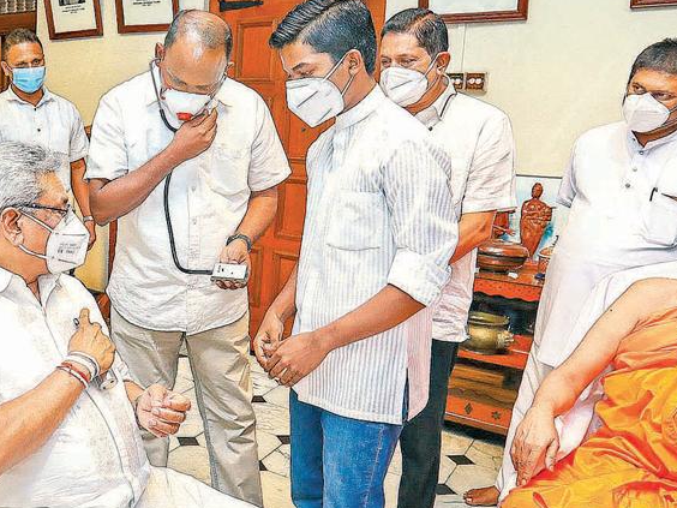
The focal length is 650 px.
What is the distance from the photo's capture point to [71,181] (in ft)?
12.3

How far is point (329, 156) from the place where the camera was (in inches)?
59.3

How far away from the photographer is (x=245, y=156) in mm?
2070

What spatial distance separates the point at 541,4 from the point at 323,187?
2.16 m

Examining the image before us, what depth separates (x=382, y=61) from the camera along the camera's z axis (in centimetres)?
208

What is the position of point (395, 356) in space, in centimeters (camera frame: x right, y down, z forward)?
(13, 23, 146)

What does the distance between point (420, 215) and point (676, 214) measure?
1.14 m

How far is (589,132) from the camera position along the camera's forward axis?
7.79 feet

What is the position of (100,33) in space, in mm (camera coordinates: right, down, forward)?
(-1651, -1530, 4484)

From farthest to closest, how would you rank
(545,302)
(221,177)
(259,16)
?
(259,16), (545,302), (221,177)

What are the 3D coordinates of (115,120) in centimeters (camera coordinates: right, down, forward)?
(-67, -40, 193)

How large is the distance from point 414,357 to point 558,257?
104cm

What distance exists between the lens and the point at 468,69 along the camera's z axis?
3315 mm

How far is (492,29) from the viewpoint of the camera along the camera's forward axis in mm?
3226

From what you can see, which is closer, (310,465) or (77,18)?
(310,465)

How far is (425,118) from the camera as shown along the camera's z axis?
2158 mm

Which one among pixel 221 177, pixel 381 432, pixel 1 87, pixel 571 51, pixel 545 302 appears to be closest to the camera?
pixel 381 432

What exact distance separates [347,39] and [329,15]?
6 cm

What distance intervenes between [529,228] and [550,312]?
0.92 m

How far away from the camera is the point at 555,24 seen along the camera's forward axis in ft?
10.1

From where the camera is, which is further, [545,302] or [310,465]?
[545,302]

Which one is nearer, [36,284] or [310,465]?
[36,284]

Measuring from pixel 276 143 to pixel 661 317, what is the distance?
4.15 ft
